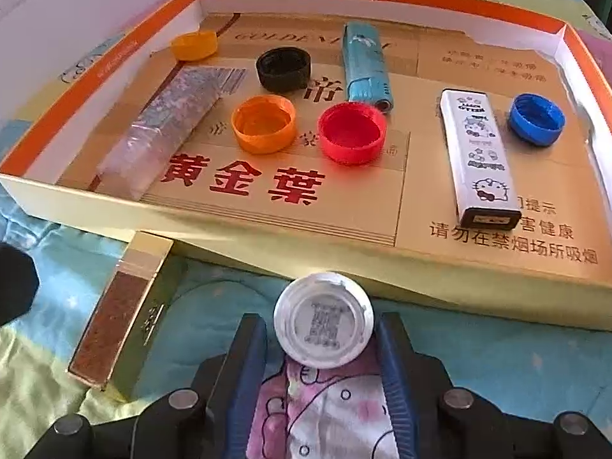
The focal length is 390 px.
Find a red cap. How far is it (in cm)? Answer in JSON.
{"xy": [351, 129], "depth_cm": 18.2}
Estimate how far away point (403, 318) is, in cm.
13.1
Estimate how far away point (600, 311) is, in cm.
11.1
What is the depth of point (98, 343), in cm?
11.1
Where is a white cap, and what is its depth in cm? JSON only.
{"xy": [322, 313], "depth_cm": 12.5}
